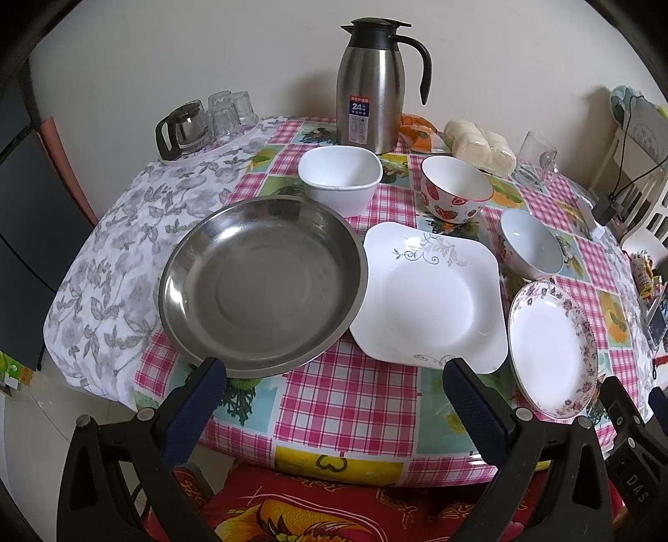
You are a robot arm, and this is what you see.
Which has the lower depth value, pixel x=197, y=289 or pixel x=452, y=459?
Pixel x=452, y=459

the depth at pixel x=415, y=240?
29.5 cm

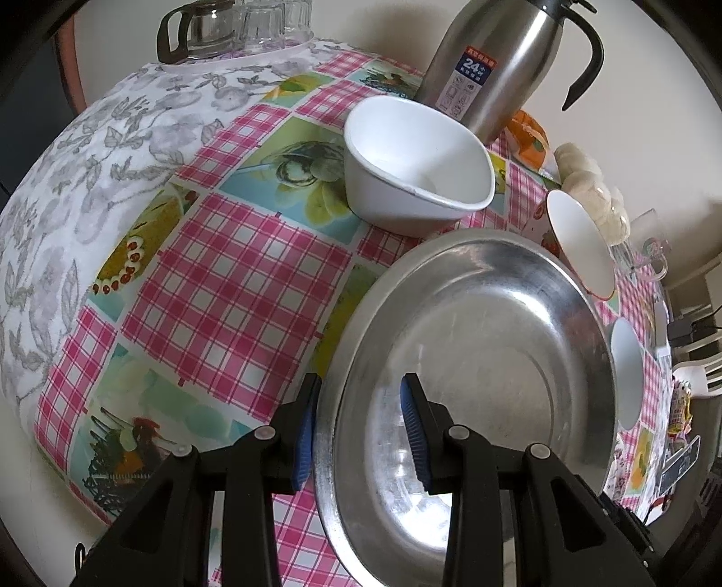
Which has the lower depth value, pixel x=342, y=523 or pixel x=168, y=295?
Pixel x=342, y=523

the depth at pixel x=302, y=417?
8.9 cm

